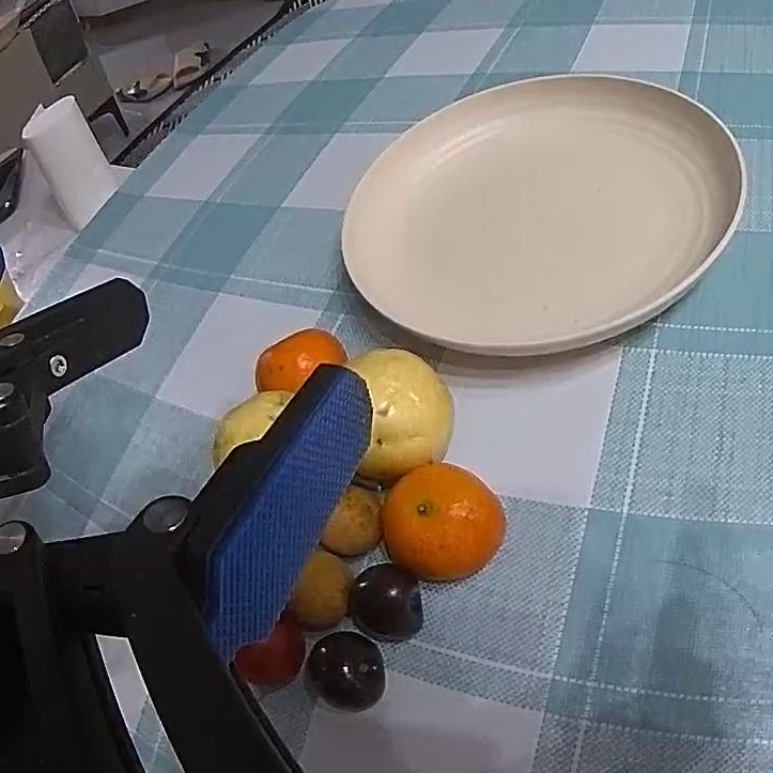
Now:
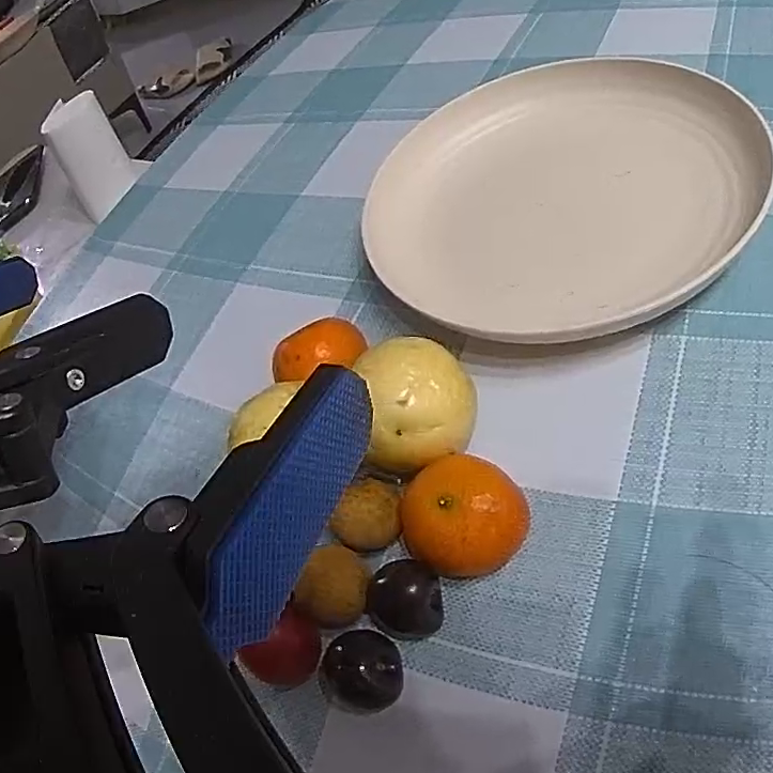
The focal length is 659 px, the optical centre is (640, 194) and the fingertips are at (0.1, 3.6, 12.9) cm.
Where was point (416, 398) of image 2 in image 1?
[396, 409]
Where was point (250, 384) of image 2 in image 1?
[233, 393]
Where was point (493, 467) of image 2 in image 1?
[470, 475]
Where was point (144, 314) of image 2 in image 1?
[123, 299]
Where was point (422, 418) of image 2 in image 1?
[402, 428]
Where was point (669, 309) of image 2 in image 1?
[640, 323]
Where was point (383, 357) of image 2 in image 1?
[364, 369]
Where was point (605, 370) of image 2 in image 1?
[577, 383]
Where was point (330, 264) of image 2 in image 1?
[310, 276]
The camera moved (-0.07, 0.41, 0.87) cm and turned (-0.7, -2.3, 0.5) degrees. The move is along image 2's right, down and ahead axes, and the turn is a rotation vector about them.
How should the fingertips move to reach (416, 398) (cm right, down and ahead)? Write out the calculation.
Match in image 1: (396, 409)
Lens distortion: too large to triangulate
Depth ≈ 20.5 cm
Right of the camera ≈ -7.5 cm
Down from the camera ≈ 6.9 cm
From the fingertips = (right, down, depth) - fingertips = (-7.5, 6.9, 20.5) - (0.1, 3.6, 12.9) = (-7.6, 3.3, 7.6) cm
Between the fingers? no
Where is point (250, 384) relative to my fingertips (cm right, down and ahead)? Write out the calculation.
Match in image 1: (233, 393)
Lens distortion: too large to triangulate
Depth ≈ 25.9 cm
Right of the camera ≈ -18.2 cm
Down from the camera ≈ 8.9 cm
From the fingertips = (right, down, depth) - fingertips = (-18.2, 8.9, 25.9) - (0.1, 3.6, 12.9) = (-18.3, 5.3, 13.0) cm
Between the fingers? no
